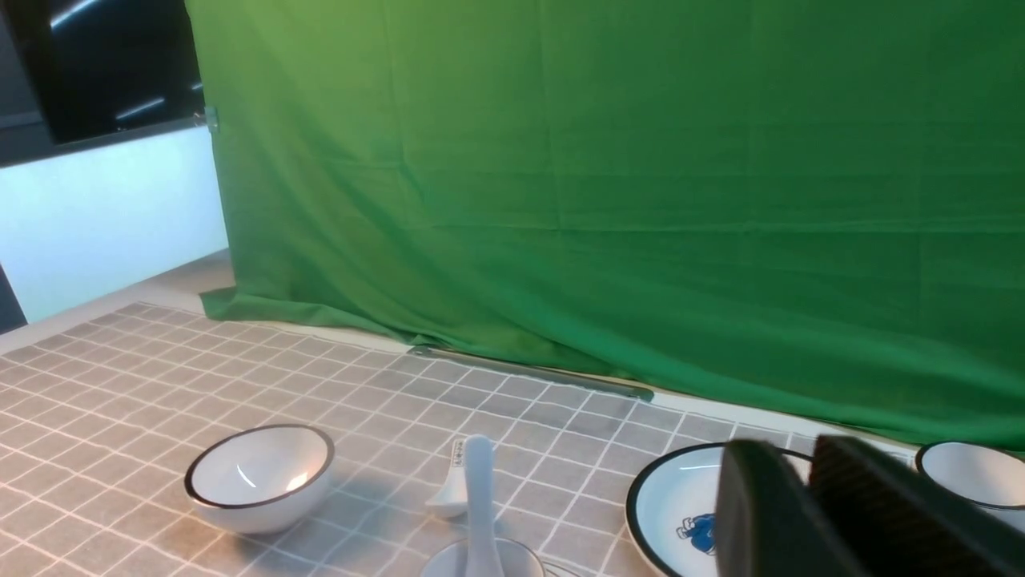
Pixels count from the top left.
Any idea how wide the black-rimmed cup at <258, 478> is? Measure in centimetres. about 11.3 cm
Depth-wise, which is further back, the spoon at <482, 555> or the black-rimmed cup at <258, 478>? the black-rimmed cup
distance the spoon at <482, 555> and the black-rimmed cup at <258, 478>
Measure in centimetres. about 26.6 cm
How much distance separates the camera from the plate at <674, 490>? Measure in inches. about 23.1 in
